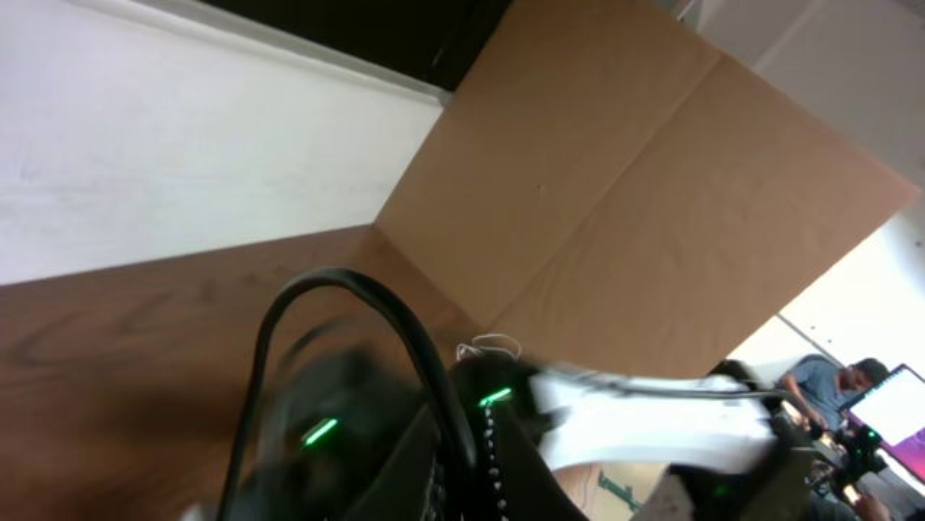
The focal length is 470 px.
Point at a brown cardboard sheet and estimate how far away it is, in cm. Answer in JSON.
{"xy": [586, 73], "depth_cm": 94.3}
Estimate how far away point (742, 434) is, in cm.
34.9
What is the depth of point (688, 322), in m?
0.962
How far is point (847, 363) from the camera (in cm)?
325.9
